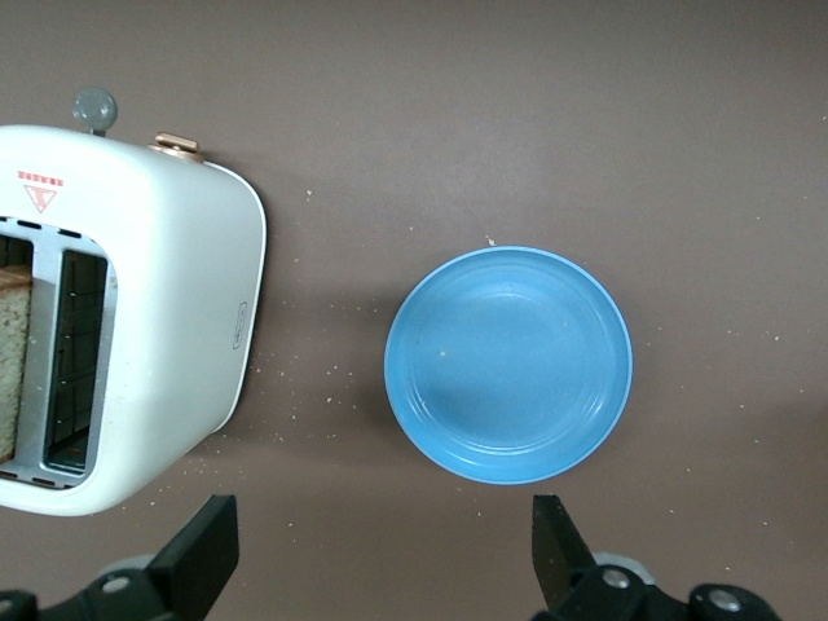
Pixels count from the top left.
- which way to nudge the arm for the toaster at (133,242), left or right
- Left.
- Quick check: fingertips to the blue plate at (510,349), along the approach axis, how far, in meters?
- About 0.259m.
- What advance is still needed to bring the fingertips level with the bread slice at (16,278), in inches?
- About 4.3in.
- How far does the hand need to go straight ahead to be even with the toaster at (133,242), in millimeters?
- About 109mm.
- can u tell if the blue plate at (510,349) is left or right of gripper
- Right.
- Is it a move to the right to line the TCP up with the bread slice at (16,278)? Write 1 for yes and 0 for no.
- 0
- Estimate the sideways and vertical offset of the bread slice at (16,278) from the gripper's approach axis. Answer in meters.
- Left by 0.206m, then up by 0.073m.
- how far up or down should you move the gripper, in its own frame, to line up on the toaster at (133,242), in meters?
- Up by 0.093m.
